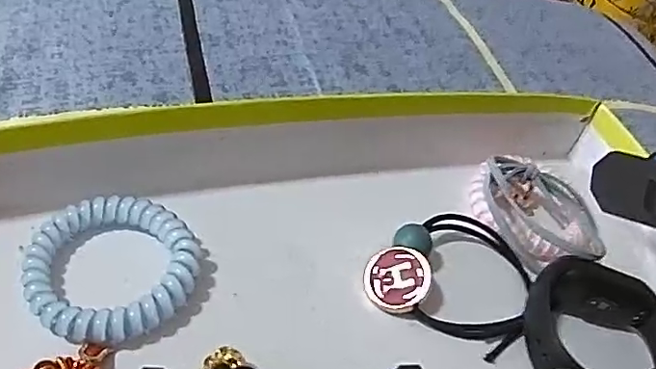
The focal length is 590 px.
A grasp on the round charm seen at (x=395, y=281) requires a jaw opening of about 2 centimetres.
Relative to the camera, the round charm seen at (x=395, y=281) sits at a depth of 18 centimetres.
